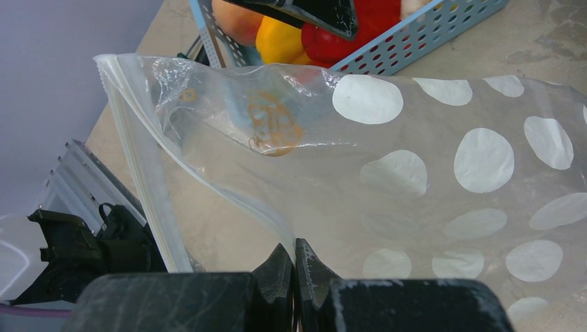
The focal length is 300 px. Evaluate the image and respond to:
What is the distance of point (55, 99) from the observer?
498mm

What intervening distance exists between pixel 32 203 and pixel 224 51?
1.606 feet

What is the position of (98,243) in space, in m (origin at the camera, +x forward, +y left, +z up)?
(0.354, 0.239, -0.087)

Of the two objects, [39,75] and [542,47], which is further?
[39,75]

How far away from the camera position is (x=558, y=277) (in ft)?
0.75

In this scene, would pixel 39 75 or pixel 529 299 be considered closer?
pixel 529 299

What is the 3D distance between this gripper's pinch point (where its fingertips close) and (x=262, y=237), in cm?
21.7

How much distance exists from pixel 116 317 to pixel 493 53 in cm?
35.5

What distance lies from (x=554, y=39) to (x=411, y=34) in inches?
5.12

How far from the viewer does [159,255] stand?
1.327ft

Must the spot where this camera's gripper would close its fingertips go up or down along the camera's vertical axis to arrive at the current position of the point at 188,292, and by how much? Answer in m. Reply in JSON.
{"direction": "up", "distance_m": 0.022}

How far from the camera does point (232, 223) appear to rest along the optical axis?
37.7 cm

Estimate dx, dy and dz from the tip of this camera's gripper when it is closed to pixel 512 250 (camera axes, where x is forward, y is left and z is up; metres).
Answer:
(0.090, -0.173, -0.028)

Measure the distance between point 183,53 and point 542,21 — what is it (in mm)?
442

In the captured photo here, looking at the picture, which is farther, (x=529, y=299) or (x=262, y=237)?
(x=262, y=237)

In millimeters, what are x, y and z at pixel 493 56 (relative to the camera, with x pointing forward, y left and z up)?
(287, -189, 110)

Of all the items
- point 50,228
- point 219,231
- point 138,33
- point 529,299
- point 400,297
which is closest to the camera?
point 400,297

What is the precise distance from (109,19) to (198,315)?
24.28 inches

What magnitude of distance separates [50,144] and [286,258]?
60.8 centimetres

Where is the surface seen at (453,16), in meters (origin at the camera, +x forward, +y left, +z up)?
(0.267, -0.139, 0.138)

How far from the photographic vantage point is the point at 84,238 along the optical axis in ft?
1.09

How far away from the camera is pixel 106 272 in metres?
0.34

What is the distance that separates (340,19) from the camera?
227mm

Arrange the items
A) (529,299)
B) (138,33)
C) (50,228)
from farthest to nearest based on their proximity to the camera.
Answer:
1. (138,33)
2. (50,228)
3. (529,299)

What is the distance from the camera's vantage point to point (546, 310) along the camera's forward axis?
9.30 inches

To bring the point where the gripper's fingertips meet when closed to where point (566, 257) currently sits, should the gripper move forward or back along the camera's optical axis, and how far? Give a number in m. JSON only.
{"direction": "forward", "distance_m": 0.081}

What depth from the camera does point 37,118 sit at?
0.49 metres
